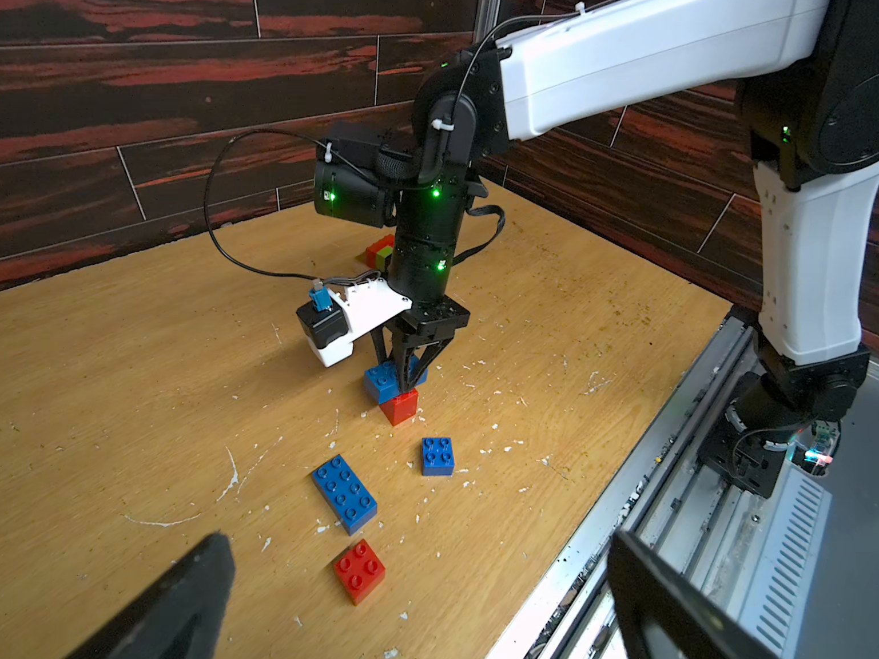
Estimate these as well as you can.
Query: What planar move lines the claw up with the red plastic base brick at pixel <361, 572>, no forward motion in meters? No need to be exact.
Result: 0.04 to the left, 0.22 down
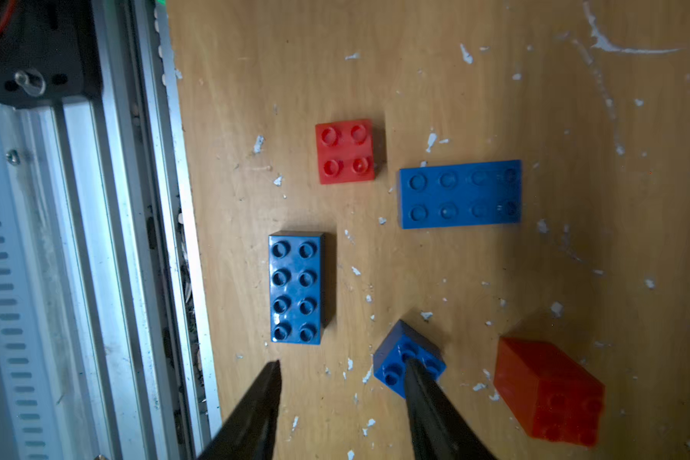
Query: What planar move lines the claw up with the blue oblong lego brick at pixel <455, 195>, no forward motion in meters? No need to be exact.
Result: 0.06 to the right, 0.04 up
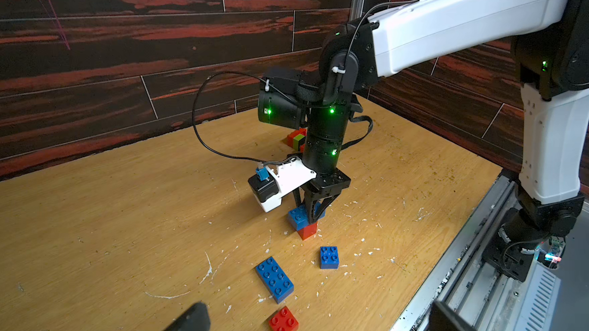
Query: What planar move lines the claw up with the red plastic base brick at pixel <284, 325>, no forward motion in meters? No need to be exact.
Result: 0.04 to the left, 0.22 down
